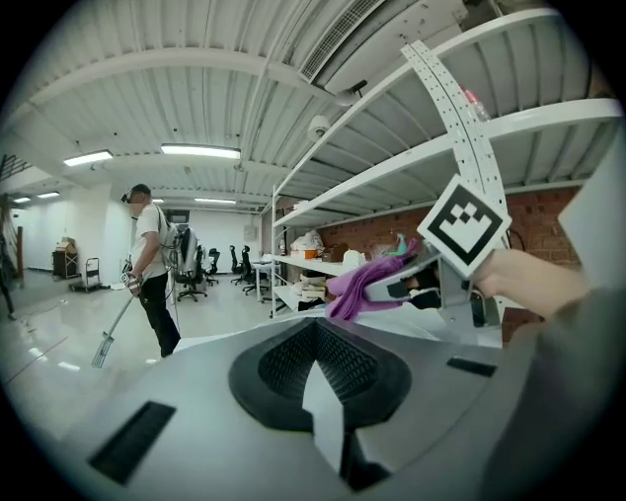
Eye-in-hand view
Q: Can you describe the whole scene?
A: This is a wide fisheye view of a bright indoor workspace with a white ceiling and a shiny floor. A person in a light top and black trousers stands on the left holding a long tool, with office chairs behind them. On the right are tall white metal shelves against a brick wall, with a purple cloth and an arm in front of them.
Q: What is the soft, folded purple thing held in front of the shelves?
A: A purple cloth
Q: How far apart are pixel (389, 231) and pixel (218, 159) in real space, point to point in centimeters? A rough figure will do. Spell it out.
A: three hundred twenty-two centimetres
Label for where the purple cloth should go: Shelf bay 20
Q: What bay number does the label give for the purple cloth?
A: Bay 20
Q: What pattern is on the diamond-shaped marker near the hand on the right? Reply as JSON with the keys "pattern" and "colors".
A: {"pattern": "blocky squares inside a thick border", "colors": ["black", "white"]}
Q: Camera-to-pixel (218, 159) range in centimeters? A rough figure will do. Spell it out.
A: two hundred thirty-seven centimetres
